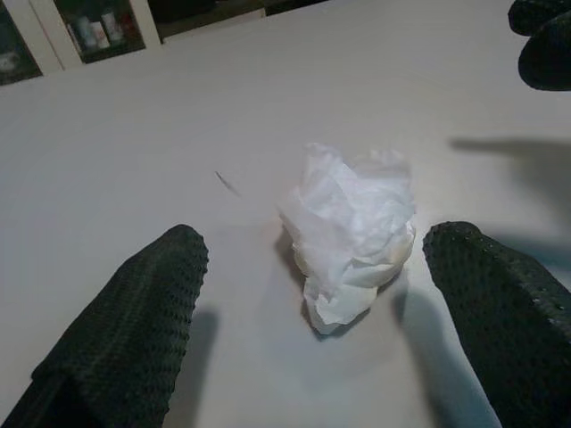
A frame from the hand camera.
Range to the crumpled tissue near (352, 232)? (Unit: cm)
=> 11.6 centimetres, roughly.
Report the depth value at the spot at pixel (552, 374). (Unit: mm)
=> Somewhere near 60 millimetres.
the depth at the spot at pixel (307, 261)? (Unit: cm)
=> 11.8 centimetres or so.
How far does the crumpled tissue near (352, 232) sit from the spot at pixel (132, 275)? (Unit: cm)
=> Around 6.8 centimetres.
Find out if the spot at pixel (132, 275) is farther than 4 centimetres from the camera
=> yes
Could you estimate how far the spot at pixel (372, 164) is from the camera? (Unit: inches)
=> 5.4 inches, roughly.
